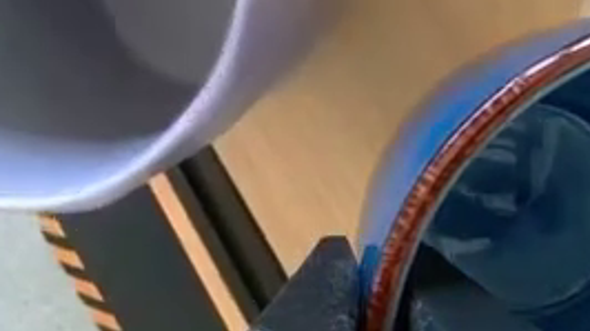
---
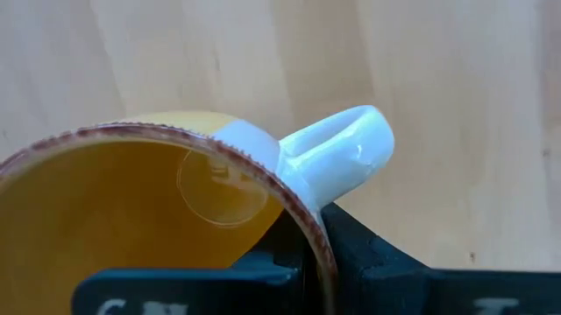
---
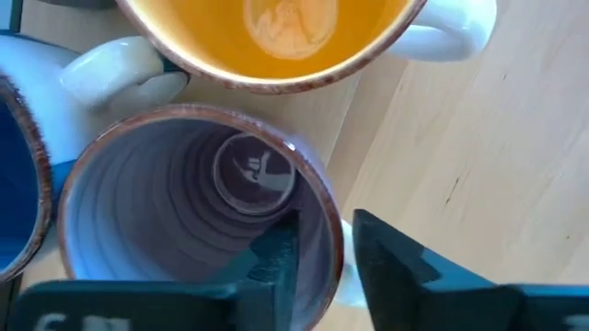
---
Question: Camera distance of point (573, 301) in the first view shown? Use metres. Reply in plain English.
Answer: It's about 0.157 m away.

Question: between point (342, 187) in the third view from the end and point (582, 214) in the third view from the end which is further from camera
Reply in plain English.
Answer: Point (342, 187) in the third view from the end is more distant.

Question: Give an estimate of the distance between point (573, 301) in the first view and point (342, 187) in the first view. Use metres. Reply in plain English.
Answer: 0.065 m or so.

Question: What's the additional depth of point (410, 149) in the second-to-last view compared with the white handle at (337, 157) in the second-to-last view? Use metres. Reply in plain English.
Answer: It's 0.068 m farther away.

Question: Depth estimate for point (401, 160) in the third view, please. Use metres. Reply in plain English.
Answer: Approximately 0.221 m.

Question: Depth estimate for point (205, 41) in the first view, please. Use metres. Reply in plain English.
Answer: Close to 0.192 m.

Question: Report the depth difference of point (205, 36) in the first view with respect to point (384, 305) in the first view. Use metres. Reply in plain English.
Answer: Something like 0.109 m.

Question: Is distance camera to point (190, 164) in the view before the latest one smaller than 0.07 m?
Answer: nope

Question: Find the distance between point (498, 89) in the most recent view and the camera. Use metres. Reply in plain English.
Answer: Maybe 0.207 m.

